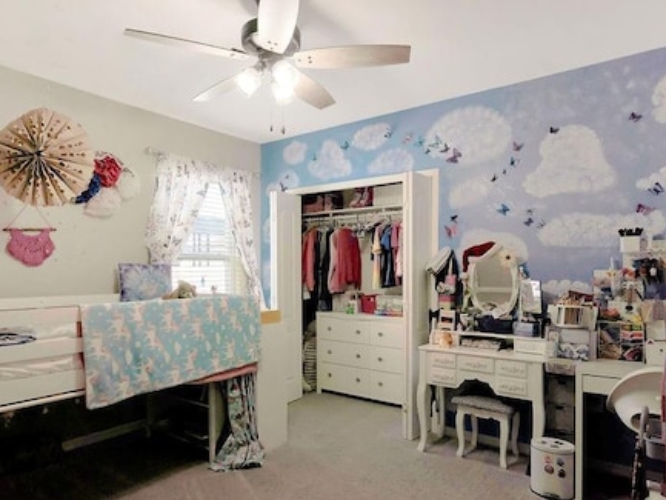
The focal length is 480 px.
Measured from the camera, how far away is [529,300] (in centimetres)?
322

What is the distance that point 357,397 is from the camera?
4443mm

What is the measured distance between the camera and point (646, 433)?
1.77m

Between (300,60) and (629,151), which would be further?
(629,151)

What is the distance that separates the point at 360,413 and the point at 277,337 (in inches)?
49.3

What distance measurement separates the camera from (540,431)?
9.14ft

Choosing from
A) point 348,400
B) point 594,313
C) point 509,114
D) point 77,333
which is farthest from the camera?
point 348,400

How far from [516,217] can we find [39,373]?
3009 mm

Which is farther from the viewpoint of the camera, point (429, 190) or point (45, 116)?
point (429, 190)

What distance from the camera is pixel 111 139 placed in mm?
3436

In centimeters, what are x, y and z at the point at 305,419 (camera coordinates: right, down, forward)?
(-23, 140, 384)

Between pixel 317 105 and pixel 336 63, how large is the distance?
1.31 feet

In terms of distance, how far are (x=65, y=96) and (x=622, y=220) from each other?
3667mm

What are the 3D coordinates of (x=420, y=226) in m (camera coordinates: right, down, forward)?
(0.65, -0.16, 3.61)

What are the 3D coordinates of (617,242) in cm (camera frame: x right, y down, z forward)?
(172, -4, 300)

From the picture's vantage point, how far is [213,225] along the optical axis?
4.27 metres

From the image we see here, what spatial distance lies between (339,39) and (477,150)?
1383 mm

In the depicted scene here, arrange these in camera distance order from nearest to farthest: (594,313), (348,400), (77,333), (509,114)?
(77,333) < (594,313) < (509,114) < (348,400)

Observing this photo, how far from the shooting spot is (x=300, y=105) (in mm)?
3725

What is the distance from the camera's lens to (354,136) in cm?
418

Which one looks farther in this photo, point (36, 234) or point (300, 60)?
point (36, 234)

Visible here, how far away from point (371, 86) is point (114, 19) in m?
1.69

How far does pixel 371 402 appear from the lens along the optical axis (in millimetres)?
4332
